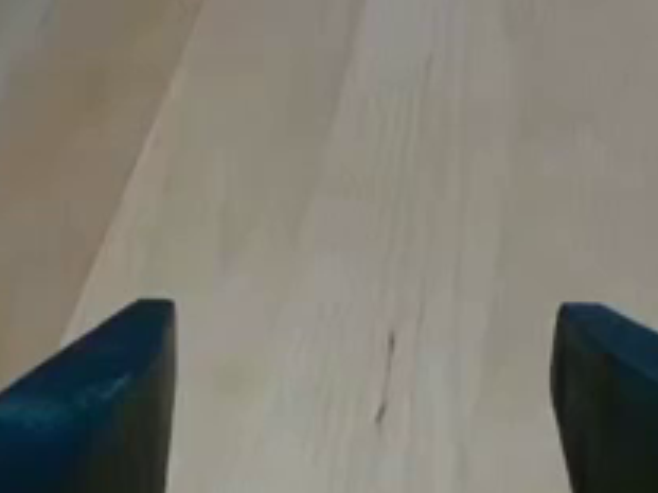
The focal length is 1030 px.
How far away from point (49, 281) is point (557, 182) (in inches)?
4.83

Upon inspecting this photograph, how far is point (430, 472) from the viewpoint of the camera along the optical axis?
0.209 metres

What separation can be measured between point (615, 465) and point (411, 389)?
0.125 metres

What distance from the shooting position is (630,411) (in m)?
0.091

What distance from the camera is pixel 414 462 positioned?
0.692 ft

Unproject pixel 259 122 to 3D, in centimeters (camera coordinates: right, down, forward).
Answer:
(-1.9, -3.2, 26.5)

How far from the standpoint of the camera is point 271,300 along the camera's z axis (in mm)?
235

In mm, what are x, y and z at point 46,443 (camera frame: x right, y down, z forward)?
(-20, 13, 71)

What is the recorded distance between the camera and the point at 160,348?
3.64 inches

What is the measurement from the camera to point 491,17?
10.96 inches

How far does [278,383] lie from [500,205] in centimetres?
6.8

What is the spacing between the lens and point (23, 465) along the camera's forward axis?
0.222ft

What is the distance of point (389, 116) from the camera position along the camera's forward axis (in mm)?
263

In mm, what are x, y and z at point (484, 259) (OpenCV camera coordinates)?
(35, 2, 236)

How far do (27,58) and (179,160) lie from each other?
63 millimetres

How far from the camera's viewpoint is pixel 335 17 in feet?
0.933
